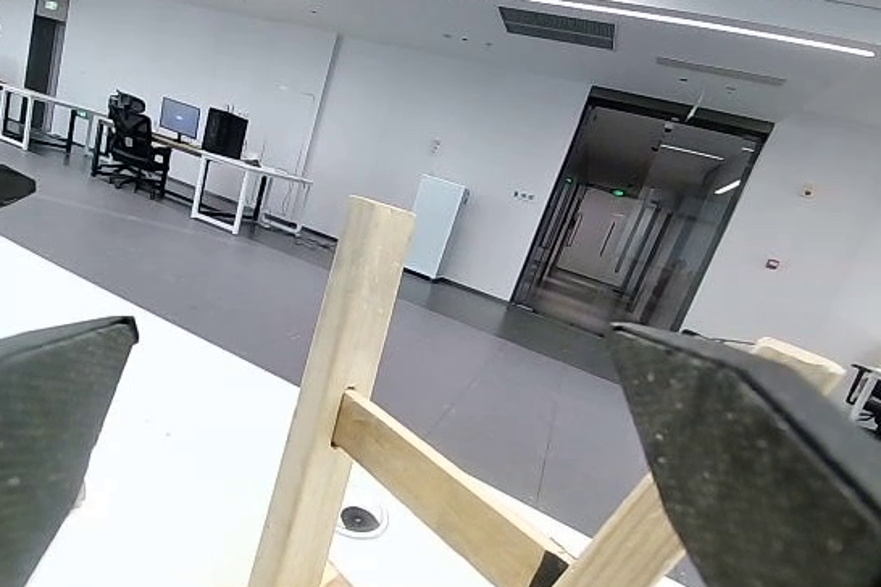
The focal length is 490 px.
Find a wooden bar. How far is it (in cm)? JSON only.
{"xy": [509, 550], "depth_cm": 17.9}
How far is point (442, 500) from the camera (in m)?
0.195
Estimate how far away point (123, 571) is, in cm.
26.7
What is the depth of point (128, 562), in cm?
27.4
